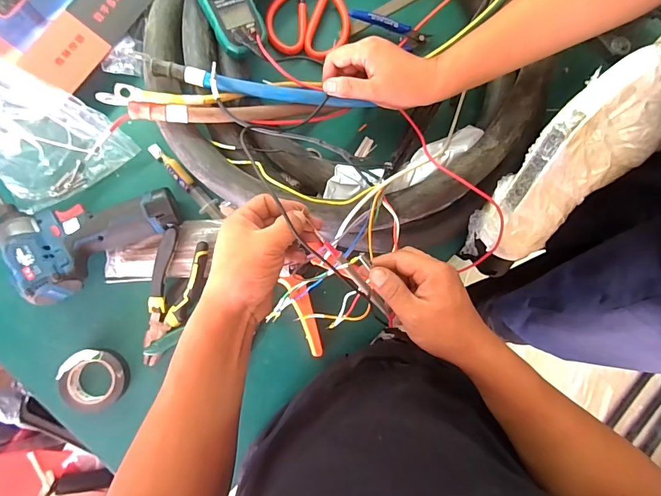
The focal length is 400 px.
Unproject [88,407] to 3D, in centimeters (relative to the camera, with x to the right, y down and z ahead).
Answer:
(-29.0, 19.2, 50.7)

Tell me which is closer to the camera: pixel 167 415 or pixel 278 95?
pixel 167 415

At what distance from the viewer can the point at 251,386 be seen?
0.528 m

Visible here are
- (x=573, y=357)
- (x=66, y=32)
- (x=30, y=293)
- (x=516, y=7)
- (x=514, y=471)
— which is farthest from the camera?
(x=573, y=357)

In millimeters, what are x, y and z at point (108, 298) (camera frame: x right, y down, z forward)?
(-280, 64, 532)

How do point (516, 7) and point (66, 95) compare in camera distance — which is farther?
point (66, 95)

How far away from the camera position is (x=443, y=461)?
1.005 feet

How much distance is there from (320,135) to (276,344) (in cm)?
29.6

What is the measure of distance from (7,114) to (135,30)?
0.180 m

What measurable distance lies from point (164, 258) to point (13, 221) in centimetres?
16.6

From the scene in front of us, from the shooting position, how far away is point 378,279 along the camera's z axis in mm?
358

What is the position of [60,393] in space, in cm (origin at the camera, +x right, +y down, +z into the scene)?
(-31.5, 17.1, 49.6)

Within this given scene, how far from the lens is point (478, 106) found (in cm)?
58.1

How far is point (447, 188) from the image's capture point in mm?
467

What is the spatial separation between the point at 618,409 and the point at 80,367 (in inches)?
70.21

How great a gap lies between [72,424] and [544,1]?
2.352ft

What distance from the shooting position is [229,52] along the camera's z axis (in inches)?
19.55

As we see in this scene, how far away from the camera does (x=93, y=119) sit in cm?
51.5

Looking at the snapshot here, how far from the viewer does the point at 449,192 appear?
0.473m

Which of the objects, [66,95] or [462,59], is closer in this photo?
[462,59]

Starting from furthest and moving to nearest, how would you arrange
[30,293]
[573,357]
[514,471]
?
1. [573,357]
2. [30,293]
3. [514,471]

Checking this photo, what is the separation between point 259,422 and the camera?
0.519 m

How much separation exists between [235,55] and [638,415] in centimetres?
185.1
